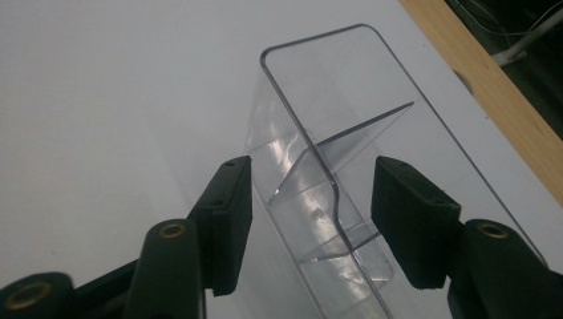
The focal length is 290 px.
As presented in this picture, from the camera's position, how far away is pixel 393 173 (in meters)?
0.09

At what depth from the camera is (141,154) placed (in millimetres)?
191

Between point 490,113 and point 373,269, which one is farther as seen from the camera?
point 490,113

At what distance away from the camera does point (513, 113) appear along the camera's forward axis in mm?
315

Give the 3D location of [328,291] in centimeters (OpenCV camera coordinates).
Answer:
(3.1, 8.6, 18.6)

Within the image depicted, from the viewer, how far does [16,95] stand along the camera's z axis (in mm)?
186

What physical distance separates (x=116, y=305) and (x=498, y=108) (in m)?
0.38

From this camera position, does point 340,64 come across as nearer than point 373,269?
Yes

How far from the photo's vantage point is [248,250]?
18.5cm

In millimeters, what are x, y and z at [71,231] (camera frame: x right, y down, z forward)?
(-121, 42, 165)

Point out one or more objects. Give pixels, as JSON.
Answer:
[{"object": "box", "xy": [319, 180]}]

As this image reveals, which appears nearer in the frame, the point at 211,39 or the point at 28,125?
the point at 28,125

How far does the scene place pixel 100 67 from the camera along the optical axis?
0.21m

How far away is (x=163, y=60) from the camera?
0.22 metres

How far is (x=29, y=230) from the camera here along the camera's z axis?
161 mm

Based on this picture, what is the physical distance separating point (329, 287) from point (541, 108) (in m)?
1.71

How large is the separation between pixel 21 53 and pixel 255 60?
16.3 centimetres

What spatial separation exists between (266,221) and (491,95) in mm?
297
